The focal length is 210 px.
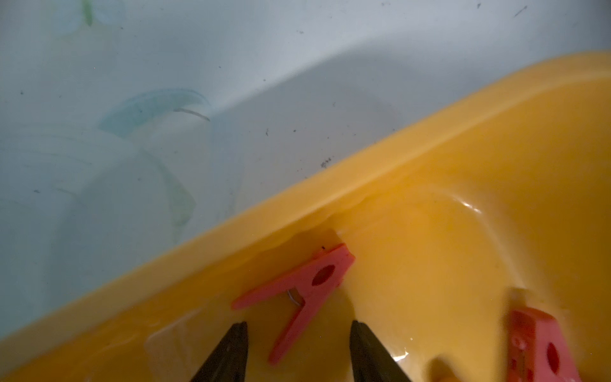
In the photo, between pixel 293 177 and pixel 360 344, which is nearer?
pixel 360 344

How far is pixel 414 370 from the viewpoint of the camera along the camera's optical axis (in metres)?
0.097

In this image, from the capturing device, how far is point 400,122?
0.107m

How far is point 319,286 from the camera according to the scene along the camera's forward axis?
0.095 metres

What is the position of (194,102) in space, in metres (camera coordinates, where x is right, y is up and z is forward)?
(-0.052, 0.047, 0.106)

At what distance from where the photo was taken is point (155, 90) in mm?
106

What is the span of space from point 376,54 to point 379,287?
10.8 cm

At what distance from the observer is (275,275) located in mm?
99

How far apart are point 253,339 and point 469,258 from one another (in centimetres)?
10.6

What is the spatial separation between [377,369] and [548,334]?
0.089 meters

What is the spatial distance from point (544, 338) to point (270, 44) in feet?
0.584

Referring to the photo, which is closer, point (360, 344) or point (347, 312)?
point (360, 344)

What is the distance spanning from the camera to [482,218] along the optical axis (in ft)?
0.337

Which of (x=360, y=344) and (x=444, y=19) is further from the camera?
(x=444, y=19)

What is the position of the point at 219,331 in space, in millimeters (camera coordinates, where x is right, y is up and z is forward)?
(-36, -54, 96)

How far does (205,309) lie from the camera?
9.7 cm

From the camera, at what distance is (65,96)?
10.5cm

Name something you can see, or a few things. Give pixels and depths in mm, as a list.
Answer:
- storage box (463, 215): 102 mm
